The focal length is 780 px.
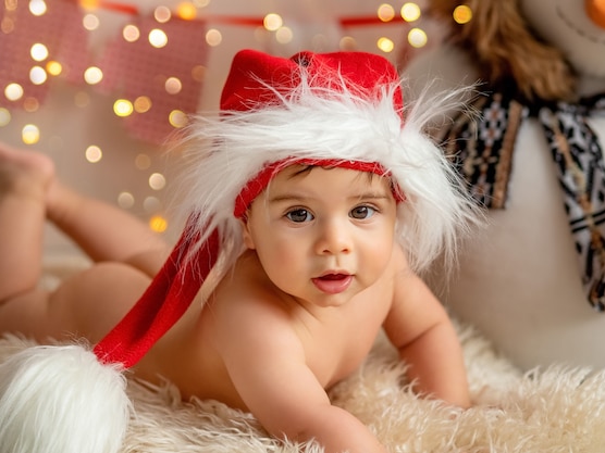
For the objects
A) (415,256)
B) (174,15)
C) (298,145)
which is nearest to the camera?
(298,145)

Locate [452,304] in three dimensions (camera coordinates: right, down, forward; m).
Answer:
(0.21, 0.11, 1.12)

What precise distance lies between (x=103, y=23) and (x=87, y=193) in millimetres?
332

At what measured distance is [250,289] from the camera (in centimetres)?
84

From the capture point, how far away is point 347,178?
76cm

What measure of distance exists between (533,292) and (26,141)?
39.4 inches

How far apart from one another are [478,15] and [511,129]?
0.17 meters

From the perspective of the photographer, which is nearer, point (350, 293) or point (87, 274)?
point (350, 293)

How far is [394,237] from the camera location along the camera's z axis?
908mm

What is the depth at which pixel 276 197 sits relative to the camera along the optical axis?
77cm

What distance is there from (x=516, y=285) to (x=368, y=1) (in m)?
0.72

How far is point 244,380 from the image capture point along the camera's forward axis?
0.80m

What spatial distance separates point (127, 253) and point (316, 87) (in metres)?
0.56

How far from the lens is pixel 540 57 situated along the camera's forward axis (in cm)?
105

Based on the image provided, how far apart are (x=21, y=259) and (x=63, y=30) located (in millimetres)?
529

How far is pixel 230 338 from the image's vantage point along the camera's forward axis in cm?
82

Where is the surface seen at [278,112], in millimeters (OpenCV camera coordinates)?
(-24, -111, 765)

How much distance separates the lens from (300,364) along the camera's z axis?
31.6 inches

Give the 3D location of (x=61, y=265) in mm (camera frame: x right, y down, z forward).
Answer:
(-426, 69, 1391)

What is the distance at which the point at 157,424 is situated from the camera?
0.82 m

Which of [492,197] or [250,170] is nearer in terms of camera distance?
[250,170]

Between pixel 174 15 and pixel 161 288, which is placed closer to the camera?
pixel 161 288

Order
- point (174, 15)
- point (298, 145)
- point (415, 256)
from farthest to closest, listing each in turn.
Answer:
point (174, 15)
point (415, 256)
point (298, 145)
